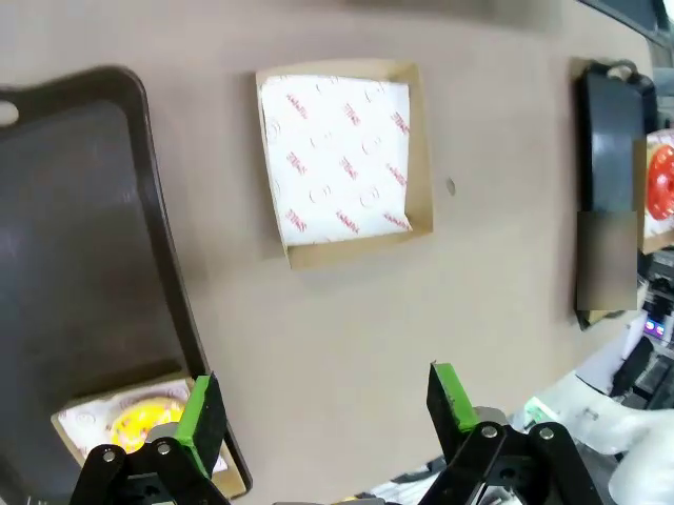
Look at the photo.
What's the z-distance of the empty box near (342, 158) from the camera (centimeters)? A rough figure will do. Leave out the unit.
30

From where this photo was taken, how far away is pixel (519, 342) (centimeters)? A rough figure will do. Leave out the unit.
46

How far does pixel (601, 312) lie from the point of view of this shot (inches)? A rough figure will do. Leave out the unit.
19

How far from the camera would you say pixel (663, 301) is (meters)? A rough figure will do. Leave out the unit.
1.52

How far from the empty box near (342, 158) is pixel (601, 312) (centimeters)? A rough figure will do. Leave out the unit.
47

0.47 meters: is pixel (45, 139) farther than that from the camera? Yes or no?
no

